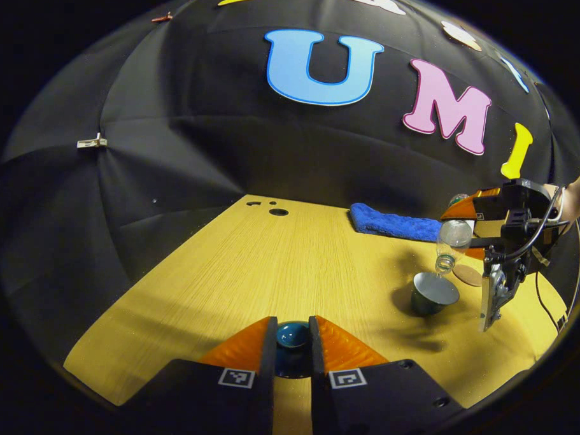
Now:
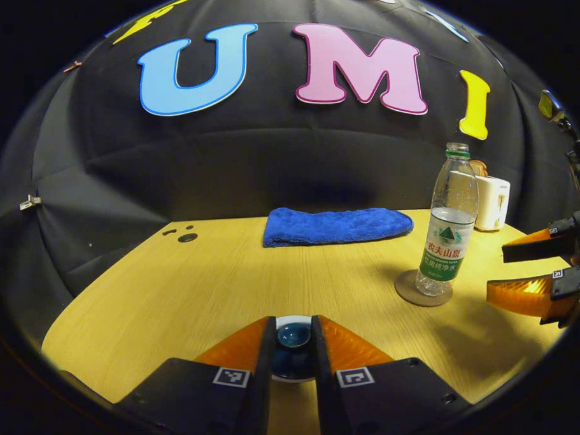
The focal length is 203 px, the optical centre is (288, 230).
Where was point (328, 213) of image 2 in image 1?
[394, 215]
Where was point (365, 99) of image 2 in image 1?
[446, 135]
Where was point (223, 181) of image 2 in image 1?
[323, 170]
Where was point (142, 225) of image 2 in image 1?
[216, 192]
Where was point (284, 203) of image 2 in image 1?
[359, 200]
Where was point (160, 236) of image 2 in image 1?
[244, 206]
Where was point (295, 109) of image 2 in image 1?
[398, 129]
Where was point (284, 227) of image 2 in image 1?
[370, 219]
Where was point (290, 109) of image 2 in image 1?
[394, 128]
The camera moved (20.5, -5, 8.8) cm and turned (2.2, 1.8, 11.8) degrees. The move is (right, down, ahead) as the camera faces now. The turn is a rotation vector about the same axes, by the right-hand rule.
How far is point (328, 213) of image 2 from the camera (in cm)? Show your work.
Same point in image 1: (394, 215)
Lens distortion: too large to triangulate
Estimated depth ≈ 50.6 cm
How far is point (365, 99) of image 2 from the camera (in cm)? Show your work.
Same point in image 1: (446, 135)
Lens distortion: too large to triangulate
Estimated depth ≈ 35.4 cm
